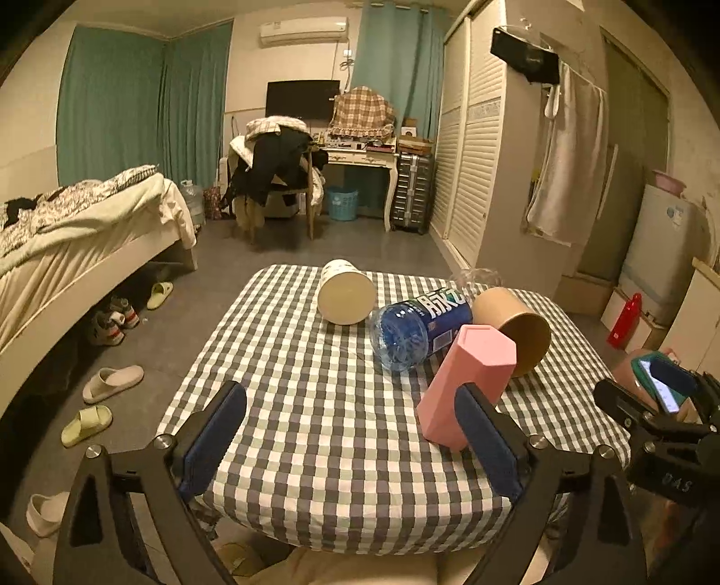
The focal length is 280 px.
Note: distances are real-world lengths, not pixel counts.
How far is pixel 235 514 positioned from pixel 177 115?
381.9 centimetres

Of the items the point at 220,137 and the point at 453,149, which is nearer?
the point at 453,149

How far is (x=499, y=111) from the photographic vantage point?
935 millimetres

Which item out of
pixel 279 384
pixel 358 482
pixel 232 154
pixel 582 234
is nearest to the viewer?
pixel 358 482

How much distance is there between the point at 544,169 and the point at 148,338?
79.56 inches

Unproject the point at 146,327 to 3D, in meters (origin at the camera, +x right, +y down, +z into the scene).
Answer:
(-0.956, 0.093, 1.044)

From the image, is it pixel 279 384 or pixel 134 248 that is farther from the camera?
pixel 134 248

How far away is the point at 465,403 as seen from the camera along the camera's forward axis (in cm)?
9.6

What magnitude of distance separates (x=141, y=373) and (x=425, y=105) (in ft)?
9.666

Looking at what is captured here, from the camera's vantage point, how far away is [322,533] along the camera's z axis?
5.94 inches

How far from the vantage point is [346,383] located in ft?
0.875

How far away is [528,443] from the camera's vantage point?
0.207 feet

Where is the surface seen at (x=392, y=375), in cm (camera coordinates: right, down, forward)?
(4.4, 7.0, 28.2)

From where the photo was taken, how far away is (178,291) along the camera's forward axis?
132.8 cm

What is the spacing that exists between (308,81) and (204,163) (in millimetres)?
1514

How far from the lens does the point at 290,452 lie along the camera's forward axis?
0.646 ft

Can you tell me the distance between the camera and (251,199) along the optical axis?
1773 millimetres

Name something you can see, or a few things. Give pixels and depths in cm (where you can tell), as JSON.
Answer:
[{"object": "blue-labelled water bottle", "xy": [419, 324]}, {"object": "brown paper cup", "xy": [517, 328], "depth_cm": 31.0}, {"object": "wardrobe", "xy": [477, 149], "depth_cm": 138.4}, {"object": "table", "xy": [315, 405], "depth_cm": 24.0}, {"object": "pink hexagonal cup", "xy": [470, 362], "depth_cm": 17.4}, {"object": "white paper cup", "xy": [344, 297], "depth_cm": 33.1}]
